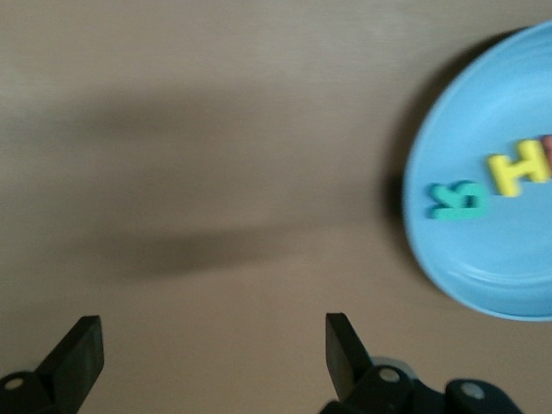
<question>How far is the blue plate at (476,188) from my fingertips?
A: 20 cm
B: 4 cm
C: 9 cm</question>
<answer>A</answer>
